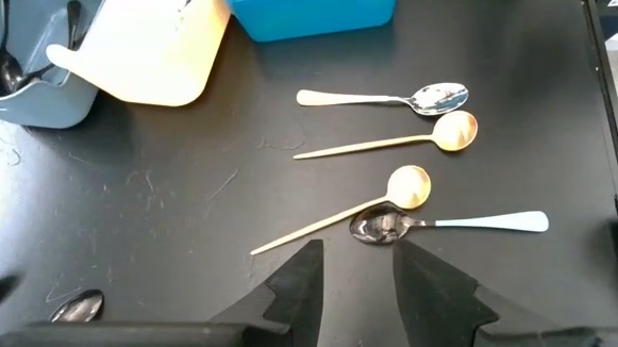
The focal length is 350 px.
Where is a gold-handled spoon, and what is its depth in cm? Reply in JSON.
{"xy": [408, 188], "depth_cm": 30.4}
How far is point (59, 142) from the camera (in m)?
0.399
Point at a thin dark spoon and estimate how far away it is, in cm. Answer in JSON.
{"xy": [1, 65], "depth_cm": 40.6}
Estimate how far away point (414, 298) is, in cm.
8.6
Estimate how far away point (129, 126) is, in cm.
39.1
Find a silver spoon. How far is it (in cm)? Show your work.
Location: (439, 98)
Edges: (306, 105), (467, 98)
Apparent span = √((467 − 306)² + (105 − 98)²) = 161 px
Physical span ≈ 16.0 cm
Depth = focal length × physical span ÷ apparent span = 350 × 16.0 ÷ 161 = 34.8 cm
